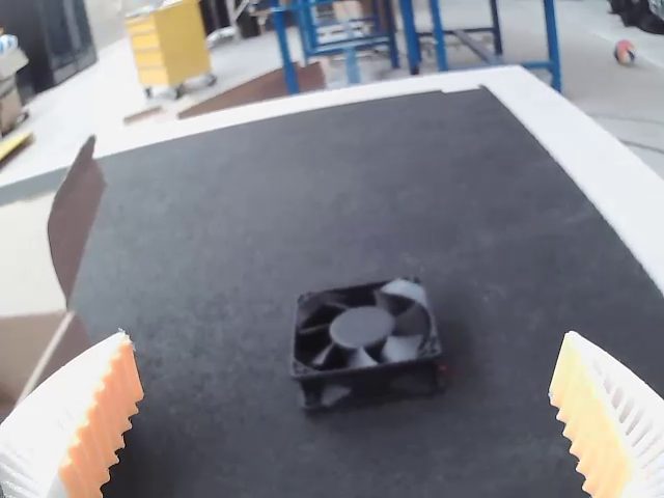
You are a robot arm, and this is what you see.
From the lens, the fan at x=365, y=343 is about 0.36 m away.
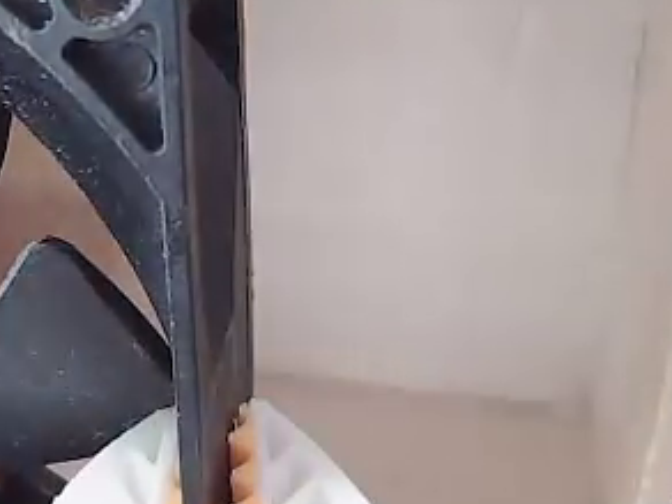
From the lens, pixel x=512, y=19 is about 0.25 m away.
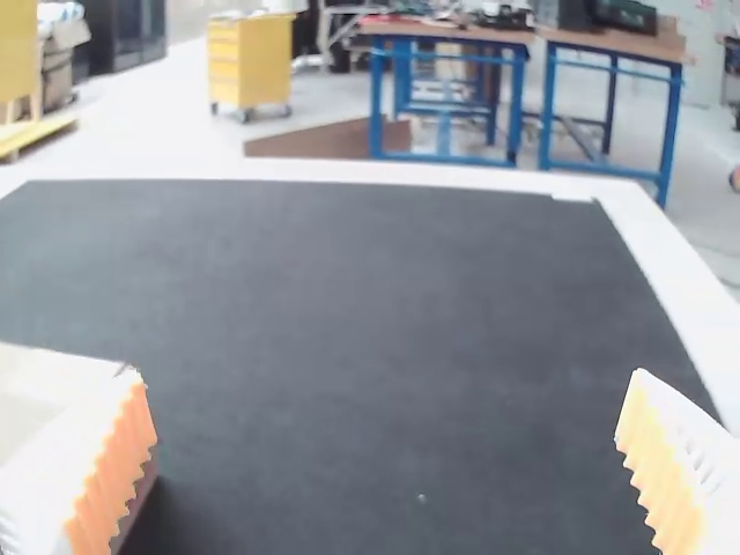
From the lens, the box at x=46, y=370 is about 0.34 m away.
